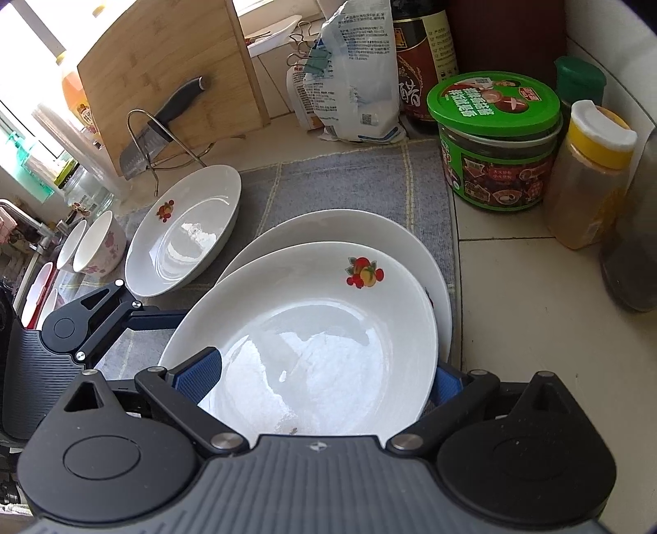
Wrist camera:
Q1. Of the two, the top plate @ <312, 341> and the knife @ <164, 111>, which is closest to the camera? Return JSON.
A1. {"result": "top plate"}

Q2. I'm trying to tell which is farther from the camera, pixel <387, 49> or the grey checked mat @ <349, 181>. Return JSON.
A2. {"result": "grey checked mat @ <349, 181>"}

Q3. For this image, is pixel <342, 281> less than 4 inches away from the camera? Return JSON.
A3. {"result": false}

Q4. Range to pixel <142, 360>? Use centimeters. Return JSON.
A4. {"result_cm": 27.9}

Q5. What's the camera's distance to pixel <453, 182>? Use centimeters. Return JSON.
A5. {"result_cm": 21.7}

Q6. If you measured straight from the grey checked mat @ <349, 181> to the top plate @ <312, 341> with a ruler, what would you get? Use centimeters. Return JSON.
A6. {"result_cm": 17.7}

